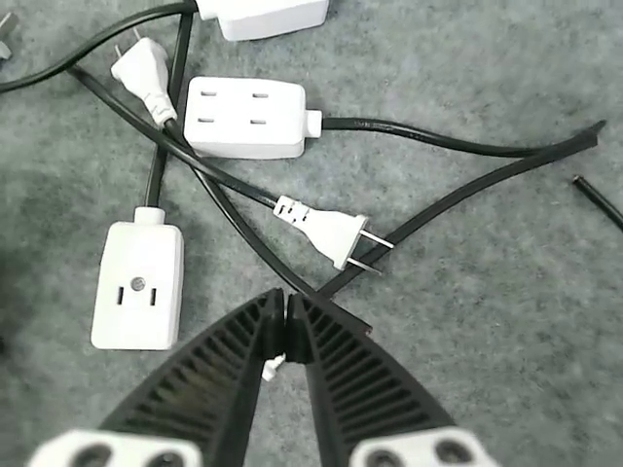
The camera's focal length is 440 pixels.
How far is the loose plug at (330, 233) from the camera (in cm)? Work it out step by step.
True size ≈ 1.9 cm
Edges: (316, 249), (347, 214)
Size in pixels = sqrt((347 - 316)^2 + (249 - 214)^2) = 47 px
Distance = focal length * true size / size in pixels = 440 * 1.9 / 47 = 17.8 cm
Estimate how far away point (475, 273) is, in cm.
18.7
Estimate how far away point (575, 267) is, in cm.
18.6
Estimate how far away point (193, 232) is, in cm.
19.4
